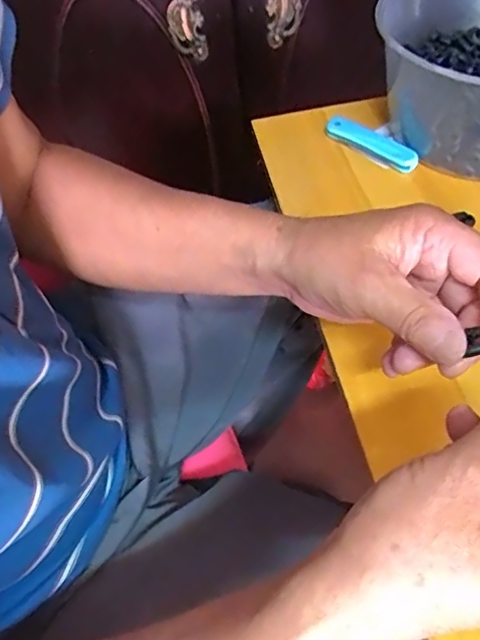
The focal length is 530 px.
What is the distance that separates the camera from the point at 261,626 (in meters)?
0.19

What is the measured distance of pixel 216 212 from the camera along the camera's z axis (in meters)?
0.34

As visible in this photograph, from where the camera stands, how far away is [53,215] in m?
0.39

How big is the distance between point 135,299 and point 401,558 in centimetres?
35.7

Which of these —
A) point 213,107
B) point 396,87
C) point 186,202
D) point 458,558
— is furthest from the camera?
point 213,107

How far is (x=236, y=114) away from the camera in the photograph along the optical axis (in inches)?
29.24

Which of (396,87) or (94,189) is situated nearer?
(94,189)

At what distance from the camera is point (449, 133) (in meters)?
0.46

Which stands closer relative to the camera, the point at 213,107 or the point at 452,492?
the point at 452,492

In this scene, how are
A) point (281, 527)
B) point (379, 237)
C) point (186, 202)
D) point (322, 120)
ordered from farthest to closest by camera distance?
point (322, 120) > point (281, 527) > point (186, 202) > point (379, 237)

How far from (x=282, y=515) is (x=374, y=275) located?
0.22m

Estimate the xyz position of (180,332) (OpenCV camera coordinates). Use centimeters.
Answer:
(-5.4, 1.2, 48.6)

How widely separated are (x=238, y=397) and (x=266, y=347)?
2.20 inches

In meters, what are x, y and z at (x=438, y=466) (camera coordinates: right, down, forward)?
(0.074, 0.055, 0.195)

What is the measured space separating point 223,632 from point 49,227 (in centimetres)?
29.9

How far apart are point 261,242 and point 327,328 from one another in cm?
10.2

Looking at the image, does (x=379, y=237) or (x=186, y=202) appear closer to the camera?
(x=379, y=237)

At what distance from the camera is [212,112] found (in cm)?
73.6

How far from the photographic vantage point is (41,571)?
1.046 ft

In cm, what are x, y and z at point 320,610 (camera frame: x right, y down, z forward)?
(2.8, 10.2, 18.1)

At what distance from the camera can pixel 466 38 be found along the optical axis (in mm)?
551

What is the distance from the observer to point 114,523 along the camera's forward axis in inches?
14.45

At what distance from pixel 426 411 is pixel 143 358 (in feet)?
0.81
